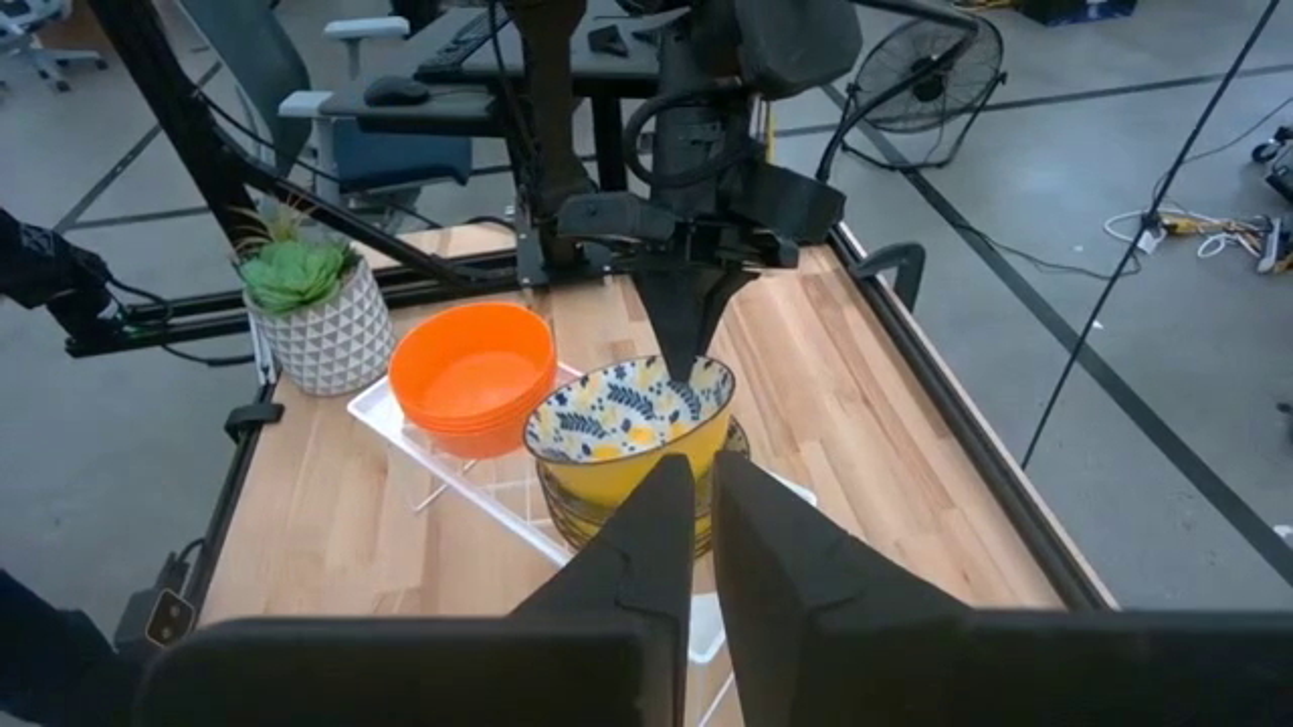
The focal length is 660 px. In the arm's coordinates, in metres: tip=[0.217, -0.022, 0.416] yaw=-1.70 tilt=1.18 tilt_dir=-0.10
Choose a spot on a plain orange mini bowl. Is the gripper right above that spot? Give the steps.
Plain orange mini bowl: at (473, 362)
Where the gripper would land: below the picture
Error right in the picture ≈ -0.165 m
Error up in the picture ≈ 0.321 m
Picture right, in the arm's axes = (cos(yaw), sin(yaw)) = (cos(-1.70), sin(-1.70)) = (-0.129, -0.992)
Picture up, in the arm's axes = (-sin(yaw), cos(yaw)) = (0.992, -0.129)
Move = error right * picture right + error up * picture up = -0.165 * (-0.129, -0.992) + 0.321 * (0.992, -0.129) = (0.340, 0.122) m
New position = tip + move = (0.217, -0.022) + (0.340, 0.122) = (0.557, 0.100) m
Distance to move = sqrt(0.340^2 + 0.122^2) = 0.361 m
Lined up (within 0.02 m)? 0.361 >= 0.02, so no
